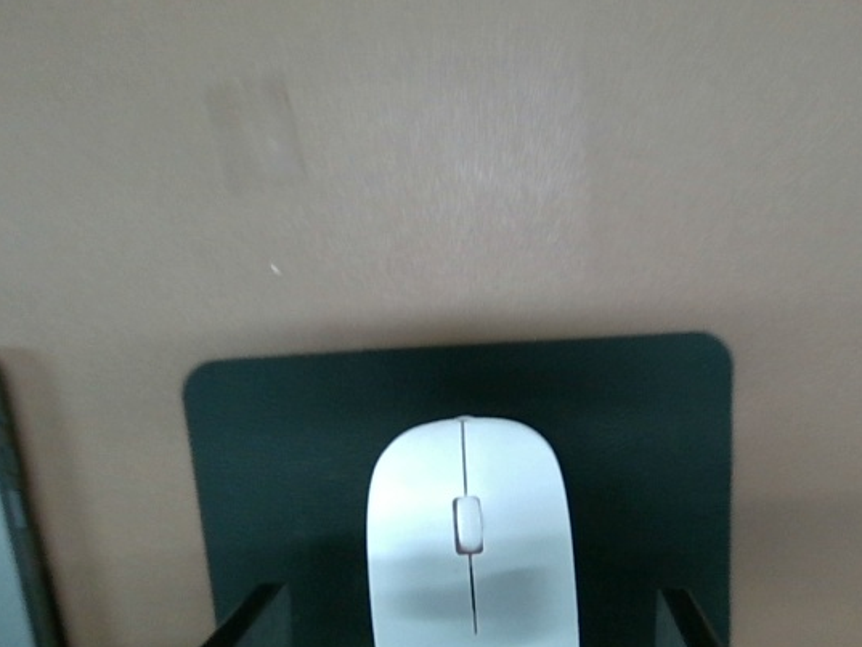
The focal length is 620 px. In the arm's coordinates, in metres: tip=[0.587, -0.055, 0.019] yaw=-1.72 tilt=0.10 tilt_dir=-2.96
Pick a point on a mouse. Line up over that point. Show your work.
Mouse: at (469, 578)
Going straight down, the gripper lands at: (476, 572)
Offset right in the image ≈ -0.002 m
Offset up in the image ≈ -0.001 m
Image right, in the arm's axes = (cos(yaw), sin(yaw)) = (cos(-1.72), sin(-1.72)) = (-0.149, -0.989)
Image up, in the arm's axes = (-sin(yaw), cos(yaw)) = (0.989, -0.149)
Move = offset right × image right + offset up × image up = -0.002 × (-0.149, -0.989) + (-0.001) × (0.989, -0.149) = (-0.001, 0.002) m
Target = tip + move = (0.587, -0.055) + (-0.001, 0.002) = (0.586, -0.053) m
Length of the move = √((-0.001)² + 0.002²) = 0.002 m
Lined up already (within 0.02 m)? 0.002 < 0.02, so yes
